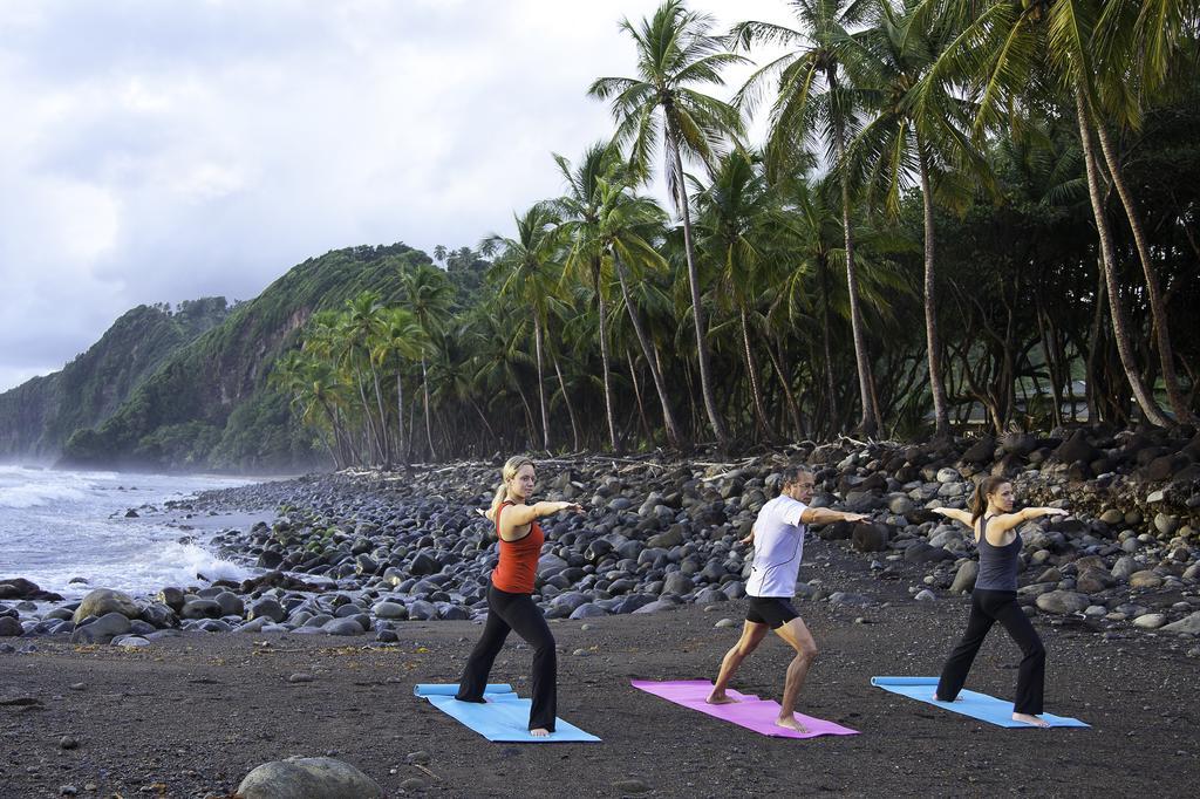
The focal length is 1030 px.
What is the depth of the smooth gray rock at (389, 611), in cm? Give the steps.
Endpoints: (371, 609), (408, 612)
Physical size ≈ 38.7 cm
Size in pixels = √((408 − 371)² + (612 − 609)²) = 37 px
Depth = focal length × physical size ÷ size in pixels = 1030 × 38.7 ÷ 37 = 1077.3 cm
